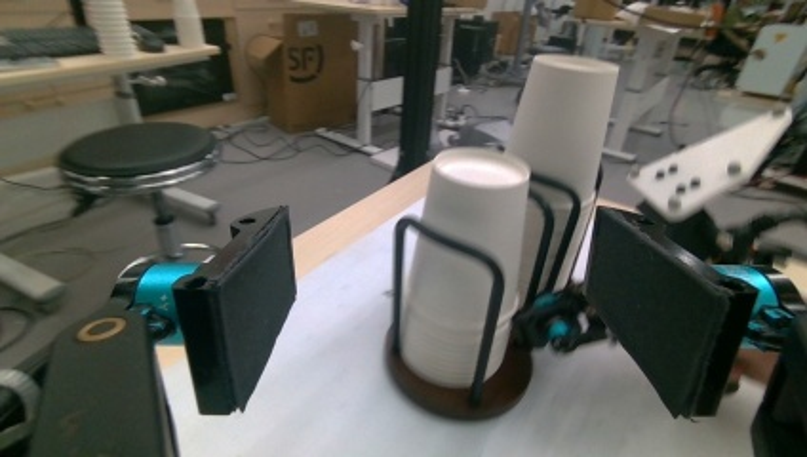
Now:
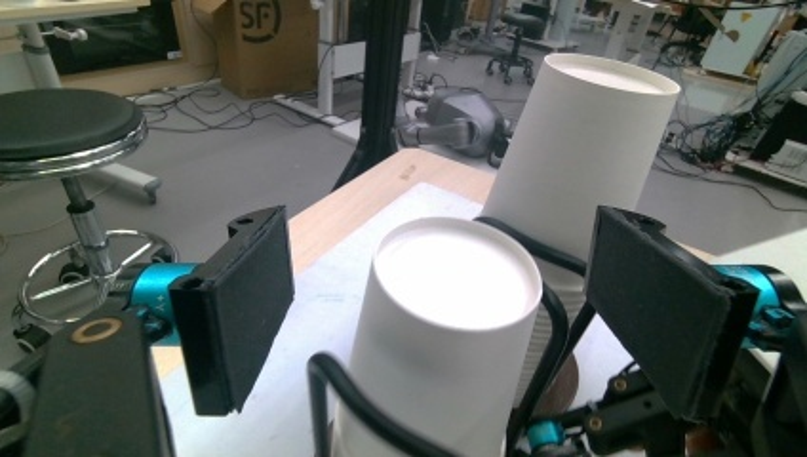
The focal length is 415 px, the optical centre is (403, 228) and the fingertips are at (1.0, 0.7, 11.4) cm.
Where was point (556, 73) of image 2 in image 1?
[541, 69]
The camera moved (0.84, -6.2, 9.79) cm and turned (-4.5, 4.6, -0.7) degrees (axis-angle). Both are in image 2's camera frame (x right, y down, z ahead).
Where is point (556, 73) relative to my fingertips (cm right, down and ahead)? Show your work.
In image 1: (541, 69)
Lens distortion: small
Corrected for the turn = (541, 69) rotated by (4.5, -4.6, 0.7) degrees = (511, 36)
Disparity in x = 511 - 556 = -45 px
Pixels from centre = 511 - 403 = 108 px
Depth = (focal length * move right - pixels from centre * move ahead) / disparity = (415 * 0.84 - 108 * 9.79) / (-45) = (348.6 - 1057.32) / (-45) = -708.72 / (-45) = 15.7 cm
Right of the camera = (x - centre x) * depth / focal length = (556 - 403) * 15.7 / 415 = 5.8 cm
Down from the camera = (y - centre y) * depth / focal length = (73 - 228) * 15.7 / 415 = -5.9 cm
From the fingertips = (right, down, depth) - fingertips = (5.8, -5.9, 15.7) - (1.0, 0.7, 11.4) = (4.8, -6.6, 4.3) cm
Between the fingers? no
